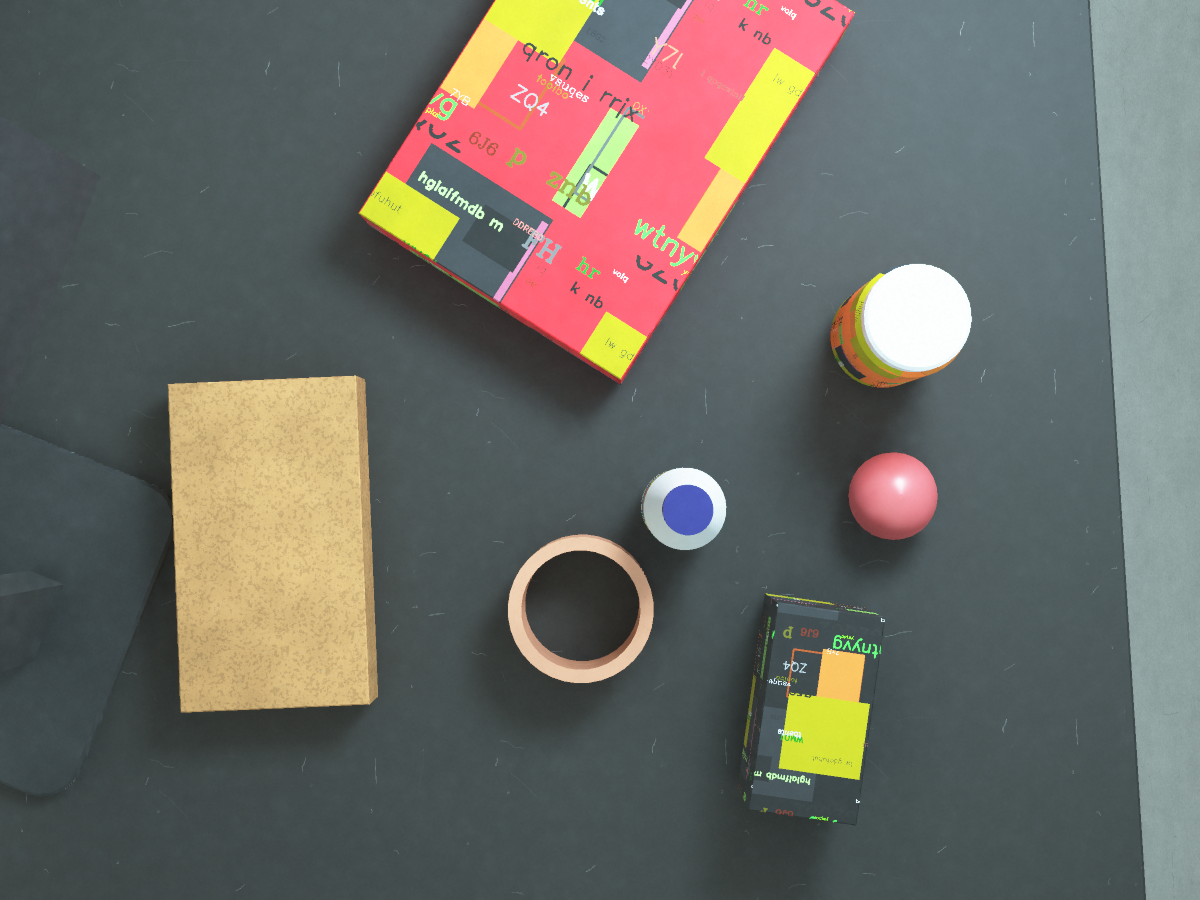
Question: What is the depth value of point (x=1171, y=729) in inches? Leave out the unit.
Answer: 55.8

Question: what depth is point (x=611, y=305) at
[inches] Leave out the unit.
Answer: 39.2

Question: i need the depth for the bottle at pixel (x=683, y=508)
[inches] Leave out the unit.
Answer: 36.4

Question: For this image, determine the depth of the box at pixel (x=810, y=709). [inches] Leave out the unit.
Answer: 38.0

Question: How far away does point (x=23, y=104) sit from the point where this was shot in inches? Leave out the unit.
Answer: 41.5

